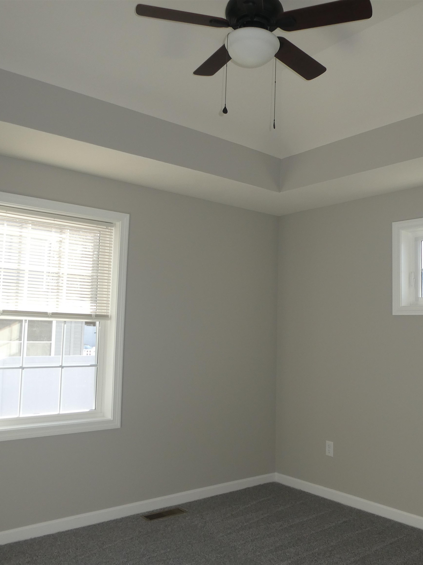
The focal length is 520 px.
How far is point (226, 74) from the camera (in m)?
2.37
